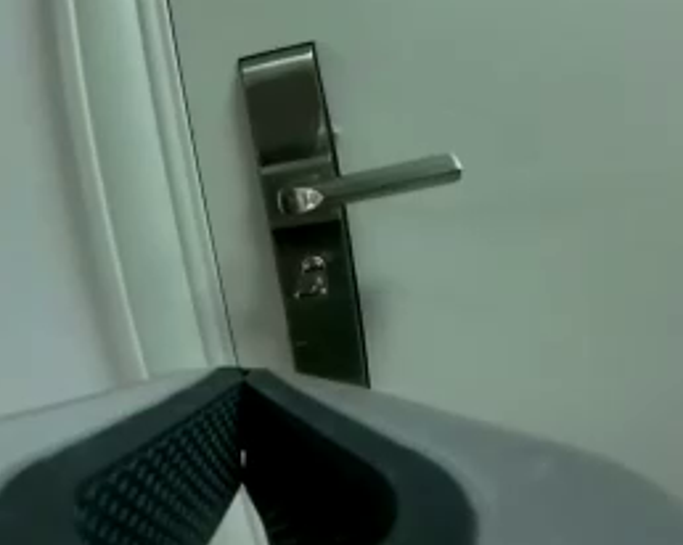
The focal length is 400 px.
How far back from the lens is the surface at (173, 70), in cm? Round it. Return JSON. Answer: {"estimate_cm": 30}
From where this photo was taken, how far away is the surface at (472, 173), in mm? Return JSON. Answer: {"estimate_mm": 330}
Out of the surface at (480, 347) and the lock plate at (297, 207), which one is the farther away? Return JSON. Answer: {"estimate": "surface at (480, 347)"}
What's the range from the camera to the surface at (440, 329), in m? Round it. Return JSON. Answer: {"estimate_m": 0.37}
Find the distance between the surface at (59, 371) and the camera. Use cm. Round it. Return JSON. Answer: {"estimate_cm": 41}
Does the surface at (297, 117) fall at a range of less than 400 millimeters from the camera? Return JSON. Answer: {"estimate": true}
